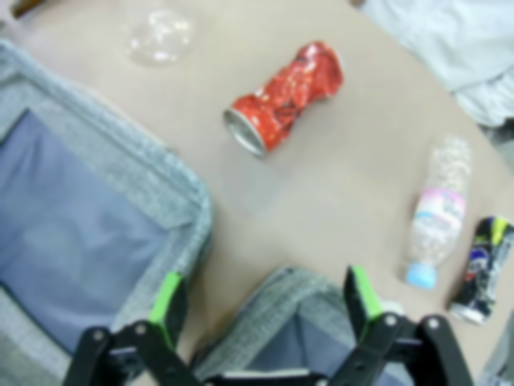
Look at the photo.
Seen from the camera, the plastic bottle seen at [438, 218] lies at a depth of 10 inches.
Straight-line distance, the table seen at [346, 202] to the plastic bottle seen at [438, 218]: 4 inches.
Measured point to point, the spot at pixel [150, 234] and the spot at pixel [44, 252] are 4 inches apart.
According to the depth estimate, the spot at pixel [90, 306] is 9 inches from the camera.
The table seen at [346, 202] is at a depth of 11 inches.
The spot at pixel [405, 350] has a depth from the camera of 3 inches.
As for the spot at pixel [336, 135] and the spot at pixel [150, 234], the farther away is the spot at pixel [336, 135].
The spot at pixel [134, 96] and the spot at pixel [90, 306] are 8 inches apart.
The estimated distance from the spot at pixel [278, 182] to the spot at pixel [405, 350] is 8 inches.
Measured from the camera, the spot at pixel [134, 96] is 10 inches away.
